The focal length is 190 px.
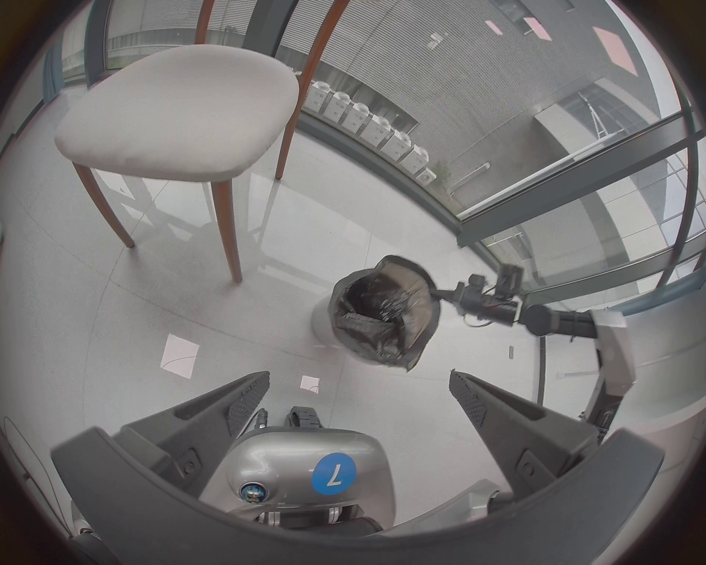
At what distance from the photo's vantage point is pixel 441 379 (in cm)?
81.2

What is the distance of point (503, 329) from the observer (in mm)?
1280

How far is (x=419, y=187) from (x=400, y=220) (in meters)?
0.29

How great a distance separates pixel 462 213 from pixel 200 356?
137.2 cm

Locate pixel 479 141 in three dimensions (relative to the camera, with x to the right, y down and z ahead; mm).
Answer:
(548, -619, 620)

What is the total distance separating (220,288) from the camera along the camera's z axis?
468 mm

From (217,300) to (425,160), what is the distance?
3.338ft

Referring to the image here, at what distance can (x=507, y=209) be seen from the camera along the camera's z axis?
0.75 m

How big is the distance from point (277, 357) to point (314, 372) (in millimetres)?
127

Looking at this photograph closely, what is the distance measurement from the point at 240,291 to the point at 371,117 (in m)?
0.84

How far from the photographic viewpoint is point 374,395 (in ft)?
2.10

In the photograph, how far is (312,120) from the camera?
2.226 ft

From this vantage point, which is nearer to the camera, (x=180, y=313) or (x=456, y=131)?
(x=180, y=313)

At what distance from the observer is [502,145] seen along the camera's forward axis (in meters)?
0.59

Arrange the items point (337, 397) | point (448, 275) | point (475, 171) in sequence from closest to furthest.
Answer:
1. point (337, 397)
2. point (475, 171)
3. point (448, 275)

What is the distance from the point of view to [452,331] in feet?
3.00

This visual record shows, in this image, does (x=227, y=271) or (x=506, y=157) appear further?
(x=506, y=157)

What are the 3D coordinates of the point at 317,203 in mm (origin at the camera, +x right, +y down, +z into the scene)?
(-131, -291, 662)

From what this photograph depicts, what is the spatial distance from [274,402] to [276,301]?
30.2 cm

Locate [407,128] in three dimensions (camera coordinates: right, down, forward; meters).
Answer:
(0.231, -0.664, 0.667)

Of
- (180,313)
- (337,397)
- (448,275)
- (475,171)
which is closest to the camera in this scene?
(180,313)

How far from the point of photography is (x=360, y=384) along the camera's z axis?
0.63m

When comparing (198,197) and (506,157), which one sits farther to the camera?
(506,157)
